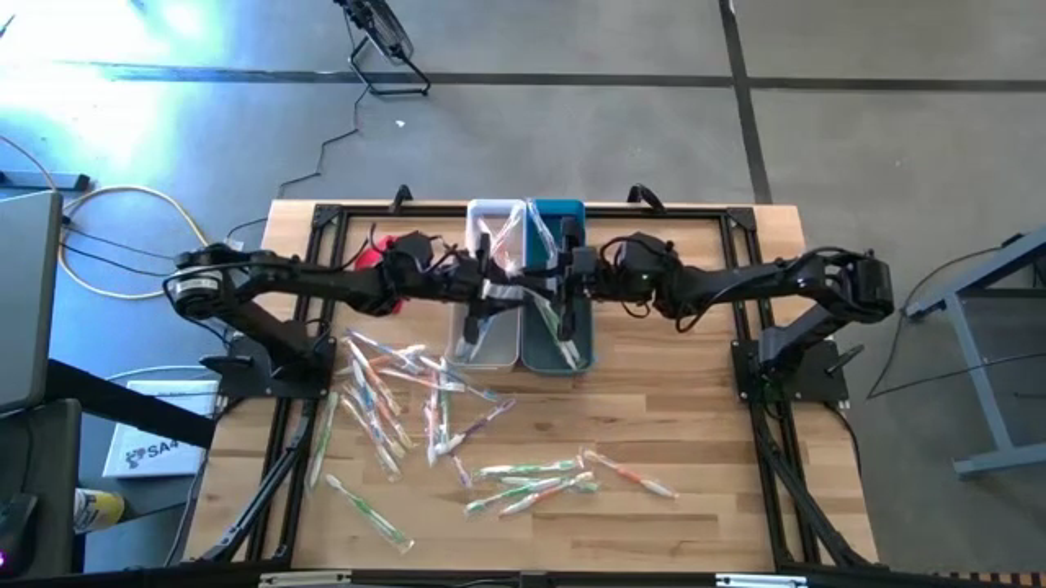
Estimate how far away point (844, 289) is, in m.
0.709
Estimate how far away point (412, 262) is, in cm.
76.8
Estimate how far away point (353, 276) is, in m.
0.807
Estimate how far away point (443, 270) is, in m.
0.845
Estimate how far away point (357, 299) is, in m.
0.810
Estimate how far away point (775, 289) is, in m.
0.705
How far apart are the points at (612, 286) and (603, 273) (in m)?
0.023
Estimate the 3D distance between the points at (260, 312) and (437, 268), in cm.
28.4
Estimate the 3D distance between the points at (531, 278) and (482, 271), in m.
0.115
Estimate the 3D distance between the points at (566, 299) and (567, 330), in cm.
6.0
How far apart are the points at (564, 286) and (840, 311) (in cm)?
37.2
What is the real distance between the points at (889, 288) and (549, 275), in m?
0.457
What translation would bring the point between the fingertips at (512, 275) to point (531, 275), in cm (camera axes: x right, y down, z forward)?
3.0, 0.0, 0.5
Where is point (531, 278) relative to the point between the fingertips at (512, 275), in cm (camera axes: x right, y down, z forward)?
3.0, 0.5, -1.1
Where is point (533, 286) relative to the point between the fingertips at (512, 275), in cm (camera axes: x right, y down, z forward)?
3.2, 1.7, -0.1
